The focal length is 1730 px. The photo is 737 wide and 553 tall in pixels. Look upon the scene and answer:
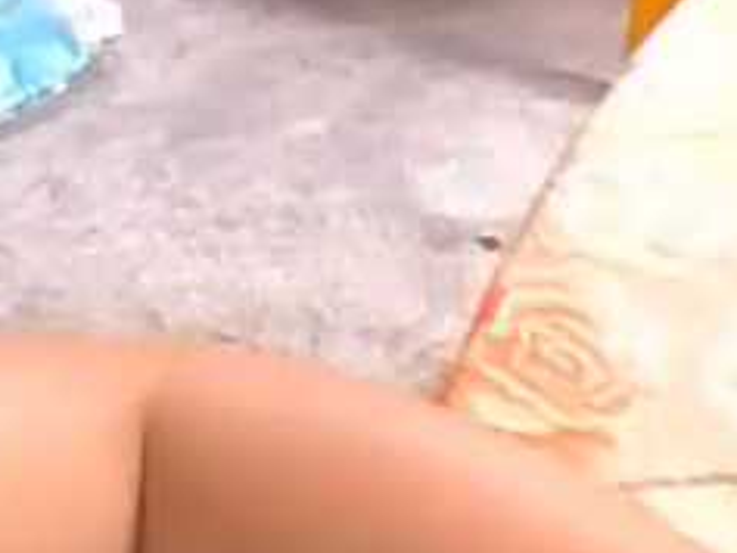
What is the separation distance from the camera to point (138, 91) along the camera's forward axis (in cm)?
162.4

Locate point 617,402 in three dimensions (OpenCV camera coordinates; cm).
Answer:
(5.7, 2.9, 42.2)

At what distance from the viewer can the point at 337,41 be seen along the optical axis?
1.72 metres

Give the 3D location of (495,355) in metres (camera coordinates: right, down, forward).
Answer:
(0.030, 0.019, 0.432)

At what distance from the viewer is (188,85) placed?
1641 mm

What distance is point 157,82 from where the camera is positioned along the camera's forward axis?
1636 mm

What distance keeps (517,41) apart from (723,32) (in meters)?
1.24

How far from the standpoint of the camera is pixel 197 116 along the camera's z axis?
161.9cm

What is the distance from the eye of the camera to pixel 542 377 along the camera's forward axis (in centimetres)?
42.6

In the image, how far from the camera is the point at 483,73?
1.71 metres

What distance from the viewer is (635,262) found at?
0.45 meters

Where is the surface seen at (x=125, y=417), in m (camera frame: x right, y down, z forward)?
(-0.049, 0.028, 0.346)

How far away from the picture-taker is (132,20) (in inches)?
66.78
